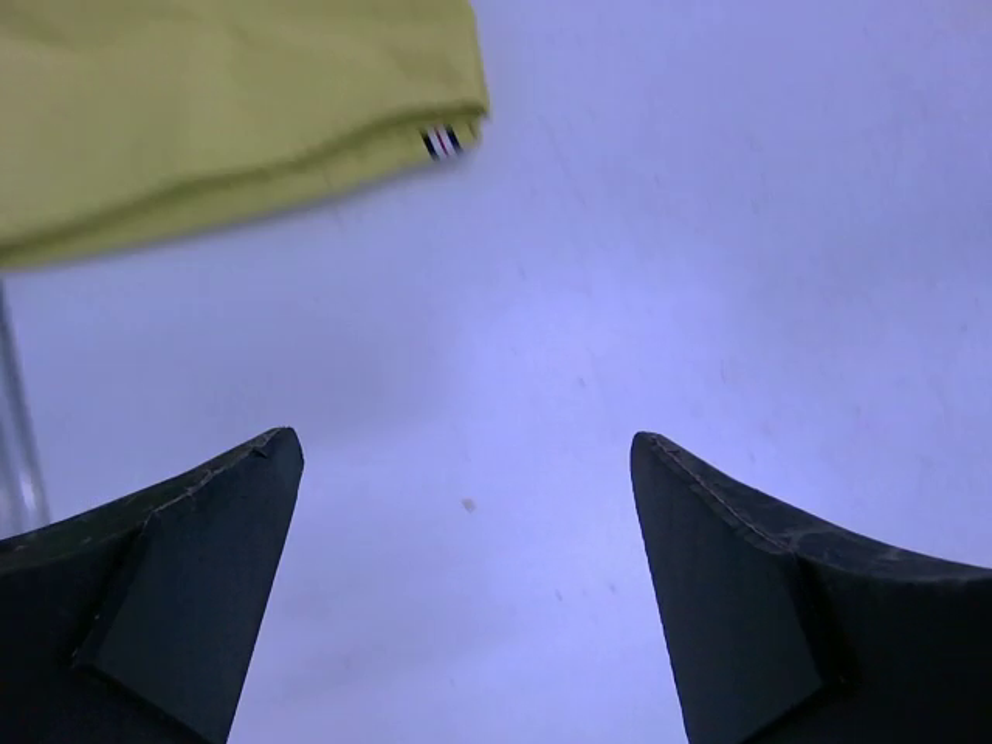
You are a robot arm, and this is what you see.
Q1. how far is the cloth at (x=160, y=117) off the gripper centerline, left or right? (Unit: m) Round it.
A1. 0.19 metres left to line up with the cloth.

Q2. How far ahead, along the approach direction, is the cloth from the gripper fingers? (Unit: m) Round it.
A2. I'd say 0.27 metres.

